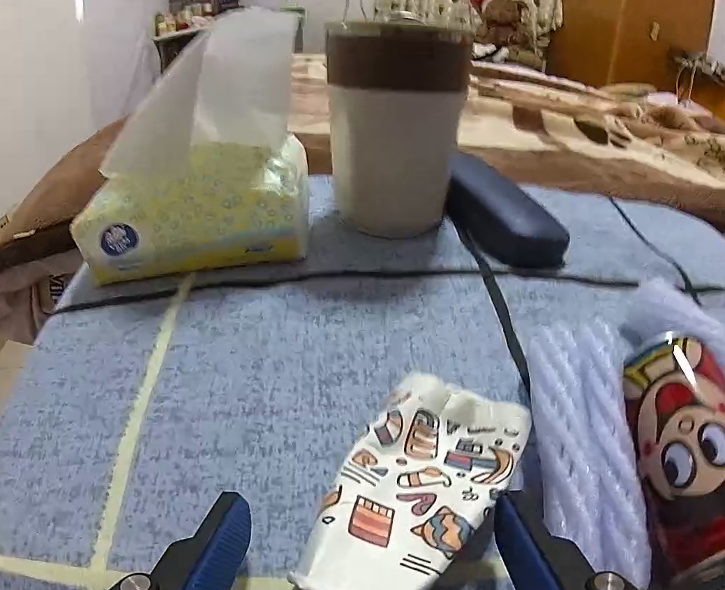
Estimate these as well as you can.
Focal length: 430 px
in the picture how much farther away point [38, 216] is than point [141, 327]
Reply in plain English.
Point [38, 216] sits 21.7 centimetres further back.

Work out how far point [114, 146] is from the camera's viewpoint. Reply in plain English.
Maybe 21.2 centimetres.

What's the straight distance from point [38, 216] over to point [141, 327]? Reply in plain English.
Roughly 38.0 centimetres.

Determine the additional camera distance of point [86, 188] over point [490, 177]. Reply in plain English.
Point [86, 188] sits 13.5 centimetres further back.

